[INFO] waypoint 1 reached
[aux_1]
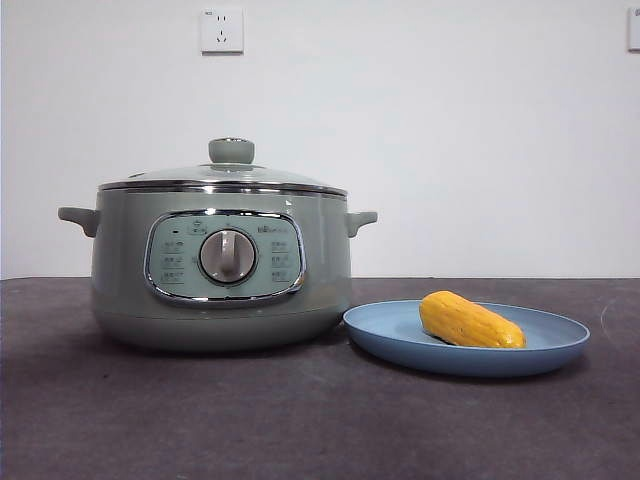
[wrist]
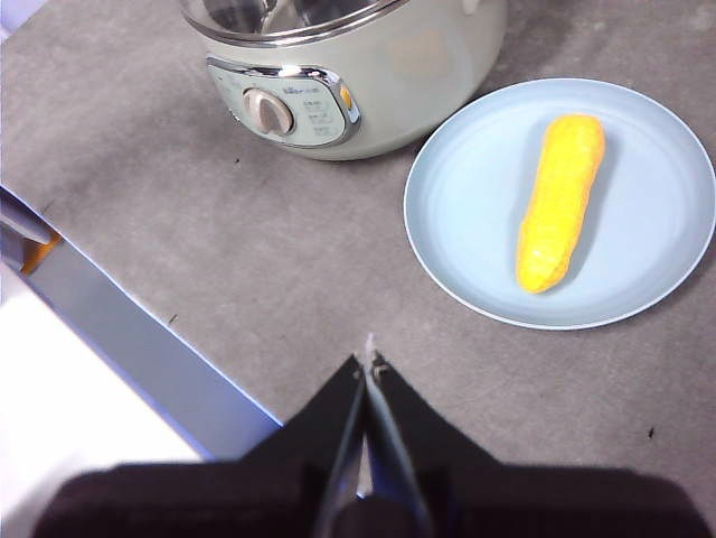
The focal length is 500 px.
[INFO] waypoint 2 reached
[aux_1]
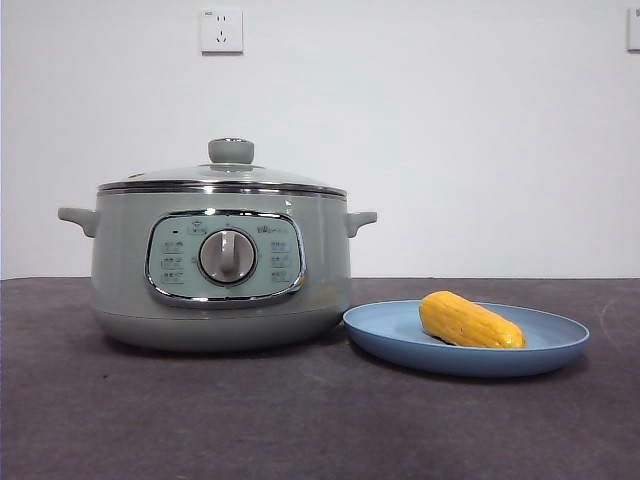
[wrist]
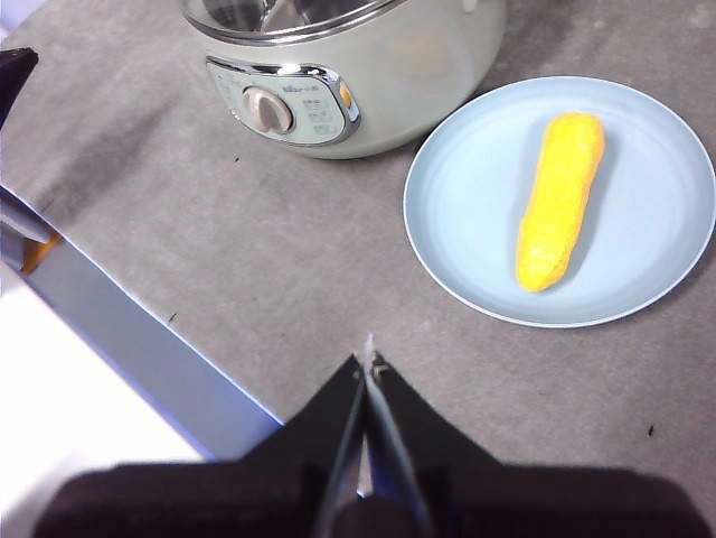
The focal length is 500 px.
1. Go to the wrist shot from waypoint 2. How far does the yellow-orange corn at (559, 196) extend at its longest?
Approximately 12.9 centimetres
